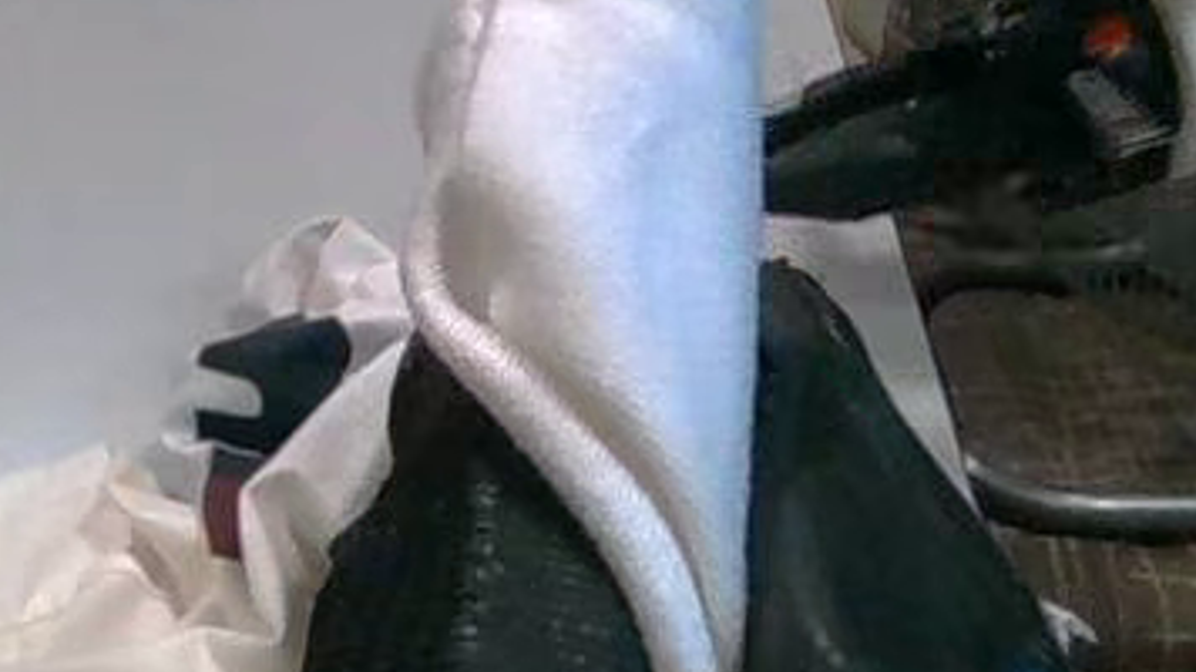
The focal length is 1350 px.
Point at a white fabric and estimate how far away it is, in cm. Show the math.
Position in the image: (582, 246)
Edges: (431, 344), (754, 344)
Size in the image = 754 − 431 = 323 px
Real size ≈ 1.7 cm
Depth = focal length × real size / size in the image = 1350 × 1.7 / 323 = 7.1 cm
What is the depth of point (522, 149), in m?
0.071
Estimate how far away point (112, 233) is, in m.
0.492
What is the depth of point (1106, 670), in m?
0.713
